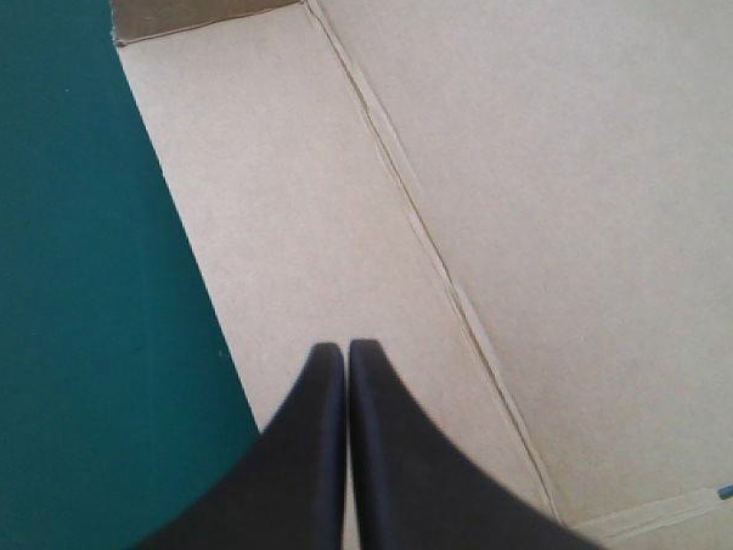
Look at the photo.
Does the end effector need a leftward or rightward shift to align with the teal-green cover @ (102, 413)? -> left
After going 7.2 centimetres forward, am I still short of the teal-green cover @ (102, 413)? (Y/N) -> Y
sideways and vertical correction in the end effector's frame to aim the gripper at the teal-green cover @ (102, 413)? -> left 12.3 centimetres and down 13.0 centimetres
